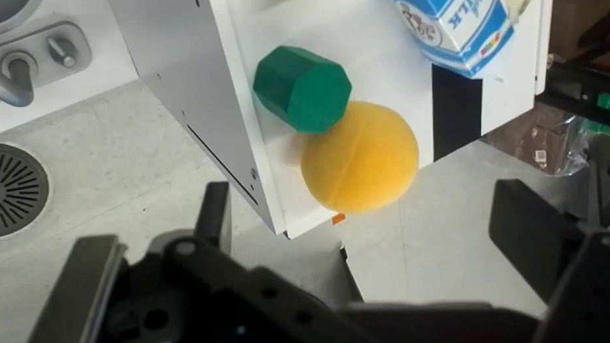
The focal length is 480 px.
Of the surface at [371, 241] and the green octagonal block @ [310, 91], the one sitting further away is the surface at [371, 241].
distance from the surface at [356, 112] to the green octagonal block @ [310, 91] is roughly 4 centimetres
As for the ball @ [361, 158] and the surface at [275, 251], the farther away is the surface at [275, 251].
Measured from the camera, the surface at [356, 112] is 27 centimetres away.
